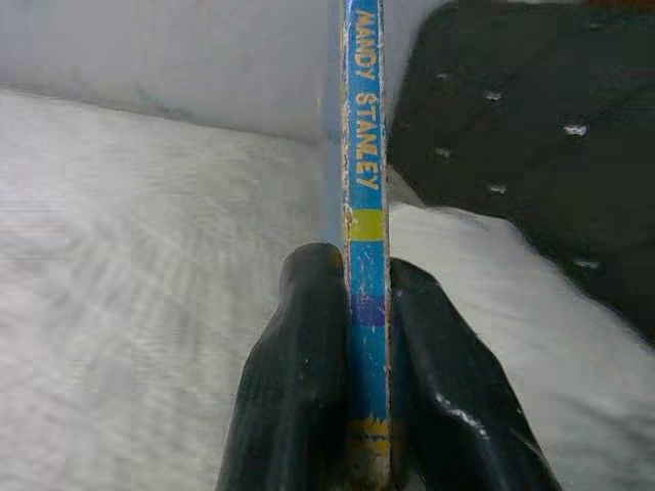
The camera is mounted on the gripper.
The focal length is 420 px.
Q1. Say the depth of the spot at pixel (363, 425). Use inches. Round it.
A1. The depth is 3 inches.

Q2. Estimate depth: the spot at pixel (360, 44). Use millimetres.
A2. 97 millimetres, roughly.

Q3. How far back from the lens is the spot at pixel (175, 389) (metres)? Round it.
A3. That's 0.51 metres.

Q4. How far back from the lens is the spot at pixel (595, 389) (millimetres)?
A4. Somewhere near 481 millimetres.

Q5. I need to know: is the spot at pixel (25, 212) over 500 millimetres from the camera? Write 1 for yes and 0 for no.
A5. 1

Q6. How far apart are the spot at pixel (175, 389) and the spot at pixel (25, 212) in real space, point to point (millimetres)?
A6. Looks like 481 millimetres.

